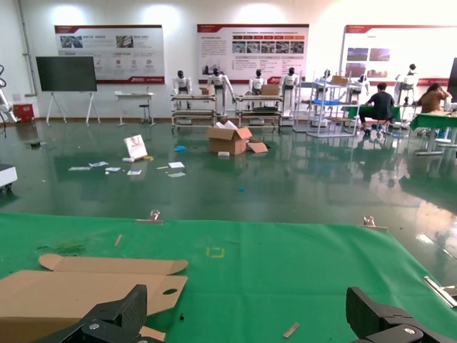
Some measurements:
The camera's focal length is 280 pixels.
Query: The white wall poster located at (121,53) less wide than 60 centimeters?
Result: No
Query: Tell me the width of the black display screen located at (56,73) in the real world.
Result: Approximately 82.7 centimeters
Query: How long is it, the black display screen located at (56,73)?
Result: Approximately 136.4 centimeters
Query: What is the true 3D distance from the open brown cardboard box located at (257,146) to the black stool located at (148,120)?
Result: Approximately 389.6 centimeters
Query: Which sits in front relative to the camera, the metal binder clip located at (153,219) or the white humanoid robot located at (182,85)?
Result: The metal binder clip
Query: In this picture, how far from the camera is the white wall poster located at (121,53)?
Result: Approximately 695.1 centimeters
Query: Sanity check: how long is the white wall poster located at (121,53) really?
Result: Approximately 256.9 centimeters
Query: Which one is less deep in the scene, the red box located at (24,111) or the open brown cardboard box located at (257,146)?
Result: The open brown cardboard box
